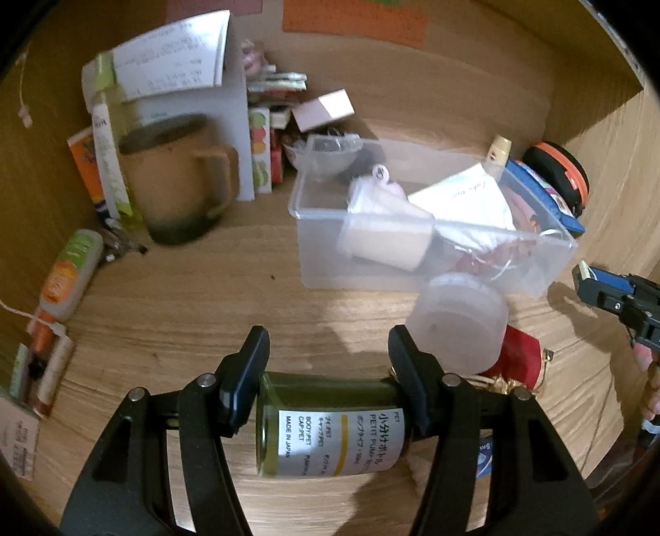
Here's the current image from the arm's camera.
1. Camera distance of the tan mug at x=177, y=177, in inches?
6.9 inches.
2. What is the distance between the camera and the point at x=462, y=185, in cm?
22.8 centimetres.
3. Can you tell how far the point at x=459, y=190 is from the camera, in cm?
22.6 centimetres.
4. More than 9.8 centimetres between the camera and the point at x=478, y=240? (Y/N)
Y.
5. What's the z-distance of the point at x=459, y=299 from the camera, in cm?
12.2 centimetres.
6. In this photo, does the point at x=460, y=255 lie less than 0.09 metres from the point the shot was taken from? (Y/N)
N.
